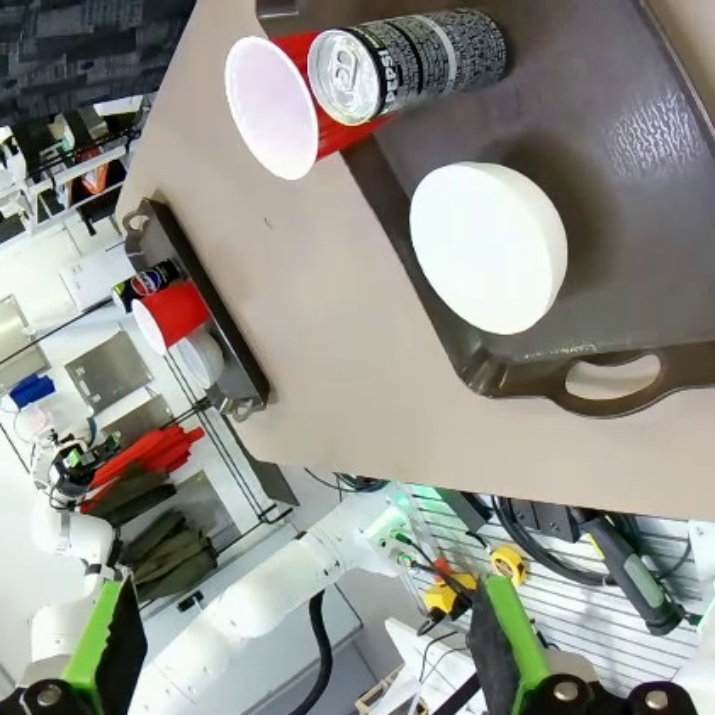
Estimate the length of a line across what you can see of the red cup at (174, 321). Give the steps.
Real size: about 8.2 cm
Opposite edges: (160, 292), (183, 338)
Size in pixels = sqrt((183 - 160)^2 + (338 - 292)^2) = 51 px
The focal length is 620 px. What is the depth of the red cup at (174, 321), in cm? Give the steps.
Depth = focal length * real size / size in pixels = 620 * 8.2 / 51 = 99.7 cm
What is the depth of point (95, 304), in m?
3.664
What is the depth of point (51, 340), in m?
3.630
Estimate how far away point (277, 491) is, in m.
4.219
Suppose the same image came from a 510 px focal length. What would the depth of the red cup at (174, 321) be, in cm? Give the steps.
Depth = focal length * real size / size in pixels = 510 * 8.2 / 51 = 82.0 cm
